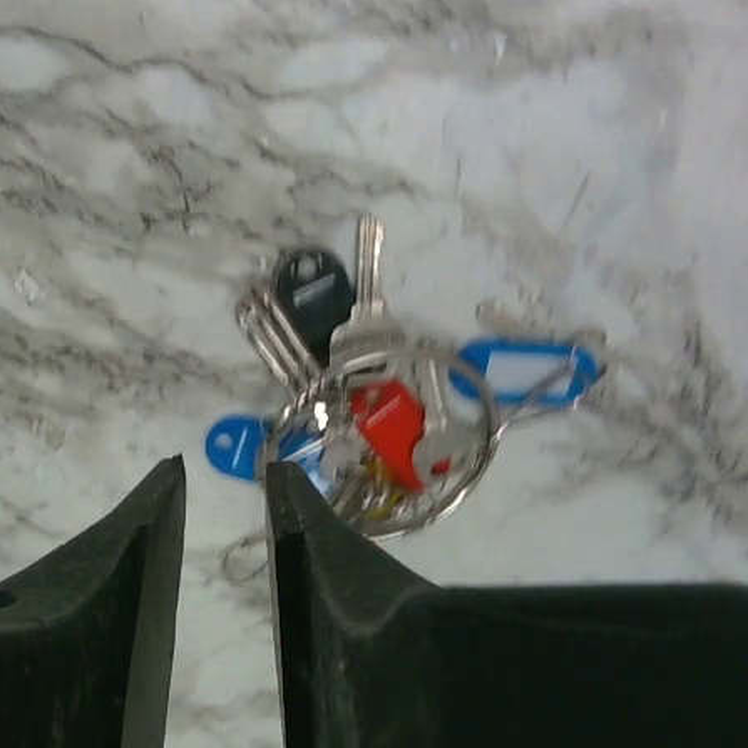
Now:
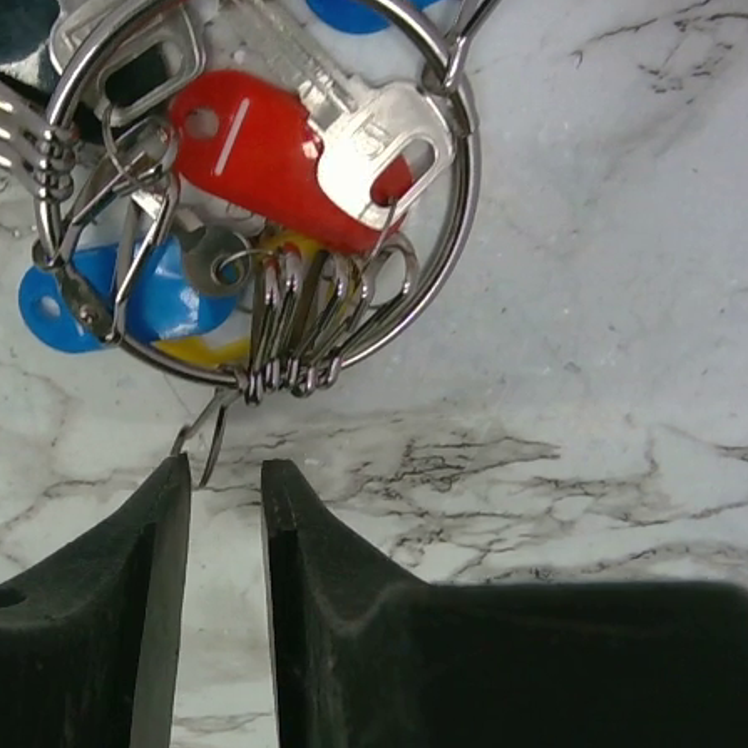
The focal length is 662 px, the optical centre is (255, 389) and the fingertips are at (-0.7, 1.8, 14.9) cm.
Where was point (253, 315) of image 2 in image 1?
[348, 501]
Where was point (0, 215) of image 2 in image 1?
[234, 382]
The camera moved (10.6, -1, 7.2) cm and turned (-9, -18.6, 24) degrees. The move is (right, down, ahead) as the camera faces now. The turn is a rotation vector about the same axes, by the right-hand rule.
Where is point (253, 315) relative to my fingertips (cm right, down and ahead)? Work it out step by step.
Same point in image 1: (348, 501)
Lens distortion: small
Without the rotation = (348, 501) rotated by (9, 18.6, -24) degrees = (599, 305)
Shift in x = 599 − 253 = 346 px
Pixels from centre = 599 − 255 = 344 px
Depth = (focal length × move right − pixels from centre × move ahead) / shift = (662 × 10.6 − 344 × 7.2) / 346 = (7017.2 − 2476.8) / 346 = 4540.4 / 346 = 13.1 cm
Right of the camera = (x − centre x) × depth / focal length = (253 − 255) × 13.1 / 662 = 0.0 cm
Down from the camera = (y − centre y) × depth / focal length = (315 − 389) × 13.1 / 662 = -1.5 cm
From the fingertips = (right, down, depth) − fingertips = (0.0, -1.5, 13.1) − (-0.7, 1.8, 14.9) = (0.7, -3.3, -1.8) cm
Would closing now pinch that exact spot? no
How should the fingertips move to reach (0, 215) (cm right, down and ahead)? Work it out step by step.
Same point in image 1: (234, 382)
Lens distortion: small
Without the rotation = (234, 382) rotated by (9, 18.6, -24) degrees = (426, 240)
Shift in x = 426 − 0 = 426 px
Pixels from centre = 426 − 255 = 171 px
Depth = (focal length × move right − pixels from centre × move ahead) / shift = (662 × 10.6 − 171 × 7.2) / 426 = (7017.2 − 1231.2) / 426 = 5786 / 426 = 13.6 cm
Right of the camera = (x − centre x) × depth / focal length = (0 − 255) × 13.6 / 662 = -5.2 cm
Down from the camera = (y − centre y) × depth / focal length = (215 − 389) × 13.6 / 662 = -3.6 cm
From the fingertips = (right, down, depth) − fingertips = (-5.2, -3.6, 13.6) − (-0.7, 1.8, 14.9) = (-4.5, -5.4, -1.3) cm
Would closing now pinch that exact spot? no
